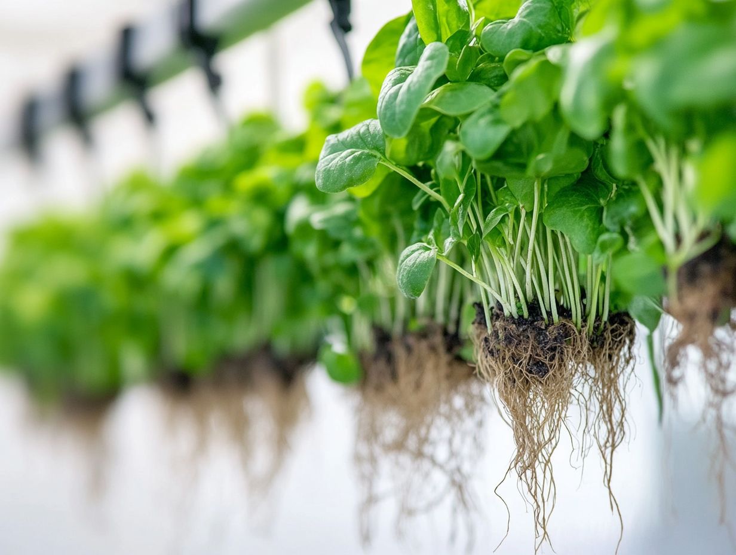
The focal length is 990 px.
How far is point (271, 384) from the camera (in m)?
0.601
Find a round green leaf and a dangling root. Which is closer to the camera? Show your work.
Round green leaf: at (410, 90), depth ≈ 35.0 cm
Dangling root: at (551, 392), depth ≈ 40.1 cm
Depths: 35.0 < 40.1
Closer: round green leaf
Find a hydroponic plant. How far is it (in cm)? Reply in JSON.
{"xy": [390, 338], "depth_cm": 50.2}
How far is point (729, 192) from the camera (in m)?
0.300
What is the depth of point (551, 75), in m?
0.336
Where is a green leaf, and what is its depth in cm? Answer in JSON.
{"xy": [589, 86], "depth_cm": 30.7}
